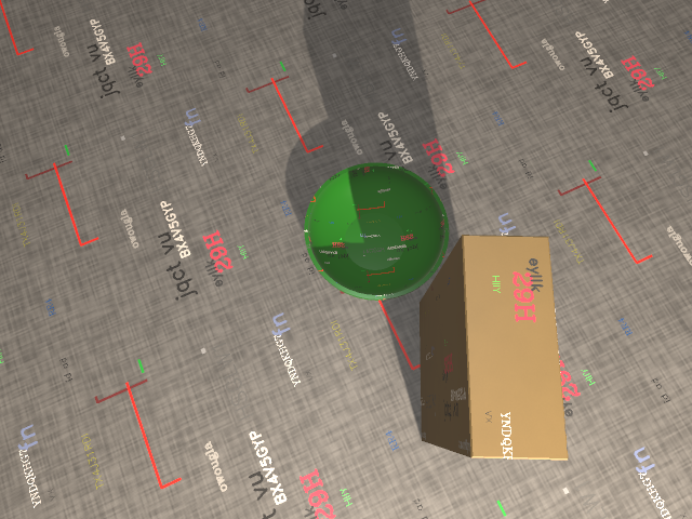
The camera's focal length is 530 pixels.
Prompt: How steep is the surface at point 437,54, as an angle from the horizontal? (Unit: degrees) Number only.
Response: 0

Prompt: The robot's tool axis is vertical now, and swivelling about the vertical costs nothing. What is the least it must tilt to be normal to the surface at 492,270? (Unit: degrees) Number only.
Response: 0

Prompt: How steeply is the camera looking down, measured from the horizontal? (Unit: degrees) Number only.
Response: 74

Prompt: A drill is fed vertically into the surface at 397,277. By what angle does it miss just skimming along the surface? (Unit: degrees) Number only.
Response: 58

